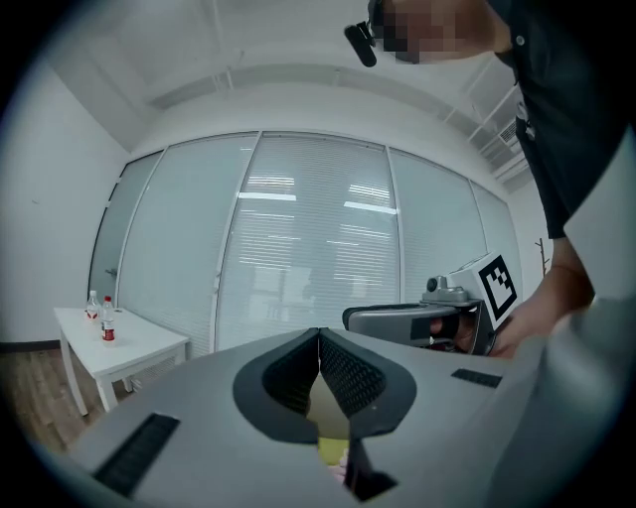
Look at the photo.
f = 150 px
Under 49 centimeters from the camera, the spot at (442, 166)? No.
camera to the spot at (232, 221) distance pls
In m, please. 0.877 meters.
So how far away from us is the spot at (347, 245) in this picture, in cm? 90.7 centimeters.
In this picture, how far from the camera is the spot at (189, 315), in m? 0.736 meters.
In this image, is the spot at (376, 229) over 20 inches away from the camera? Yes.
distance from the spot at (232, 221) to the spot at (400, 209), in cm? 116.3 centimeters.
